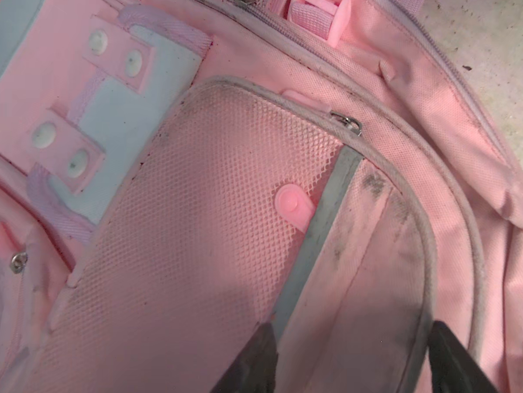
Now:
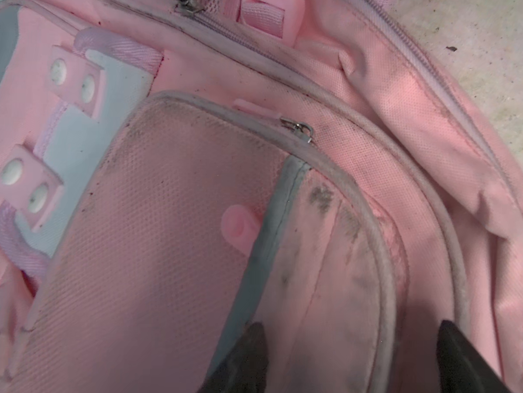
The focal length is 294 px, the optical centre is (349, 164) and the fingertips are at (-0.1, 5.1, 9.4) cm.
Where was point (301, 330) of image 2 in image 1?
[347, 296]
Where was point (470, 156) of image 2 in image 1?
[497, 161]
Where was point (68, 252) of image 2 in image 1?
[116, 216]
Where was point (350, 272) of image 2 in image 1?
[397, 248]
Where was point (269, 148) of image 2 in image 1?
[324, 137]
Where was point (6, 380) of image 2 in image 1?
[47, 332]
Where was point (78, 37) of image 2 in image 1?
[124, 12]
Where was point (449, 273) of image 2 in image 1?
[471, 256]
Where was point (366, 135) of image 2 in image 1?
[403, 134]
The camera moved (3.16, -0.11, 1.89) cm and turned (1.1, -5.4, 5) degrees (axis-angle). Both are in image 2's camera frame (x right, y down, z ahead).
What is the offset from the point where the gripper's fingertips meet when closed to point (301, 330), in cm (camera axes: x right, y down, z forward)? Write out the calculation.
In image 1: (347, 296)
Lens distortion: small
With the camera's turn undone = (347, 296) rotated by (-1.1, 5.4, -5) degrees = (387, 302)
Parallax in x = 387 - 301 = 86 px
Pixels from centre = 387 - 349 = 38 px
Depth = (focal length * move right - pixels from centre * move ahead) / parallax = (294 * 3.16 - 38 * 1.89) / 86 = (929.04 - 71.82) / 86 = 857.22 / 86 = 10.0 cm
Right of the camera ~ -1.6 cm
Down from the camera ~ 5.2 cm
From the fingertips = (right, down, depth) - fingertips = (-1.6, 5.2, 10.0) - (-0.1, 5.1, 9.4) = (-1.5, 0.1, 0.6) cm
Between the fingers? yes
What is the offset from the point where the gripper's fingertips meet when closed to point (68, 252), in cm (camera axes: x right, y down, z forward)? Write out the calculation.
In image 1: (116, 216)
Lens distortion: small
With the camera's turn undone = (116, 216) rotated by (-1.1, 5.4, -5) degrees = (162, 236)
Parallax in x = 162 - 68 = 94 px
Pixels from centre = 162 - 349 = -187 px
Depth = (focal length * move right - pixels from centre * move ahead) / parallax = (294 * 3.16 - (-187) * 1.89) / 94 = (929.04 - (-353.43)) / 94 = 1282.47 / 94 = 13.6 cm
Right of the camera ~ -13.0 cm
Down from the camera ~ 3.7 cm
From the fingertips = (right, down, depth) - fingertips = (-13.0, 3.7, 13.6) - (-0.1, 5.1, 9.4) = (-12.9, -1.4, 4.2) cm
Between the fingers? no
